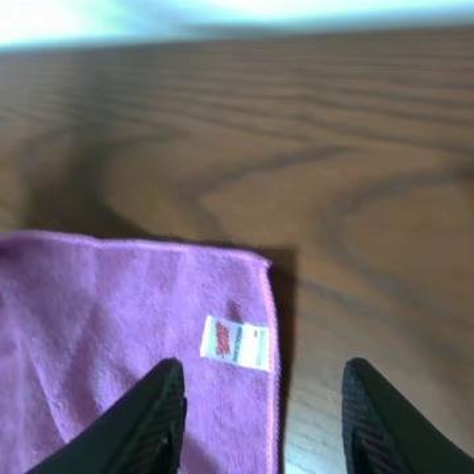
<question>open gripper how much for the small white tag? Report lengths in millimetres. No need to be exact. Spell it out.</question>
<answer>Twenty-one millimetres.</answer>
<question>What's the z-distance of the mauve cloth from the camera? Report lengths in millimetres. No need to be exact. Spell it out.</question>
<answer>Two hundred seventy-nine millimetres.</answer>
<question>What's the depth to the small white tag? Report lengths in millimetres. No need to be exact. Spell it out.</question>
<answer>Two hundred twenty-four millimetres.</answer>
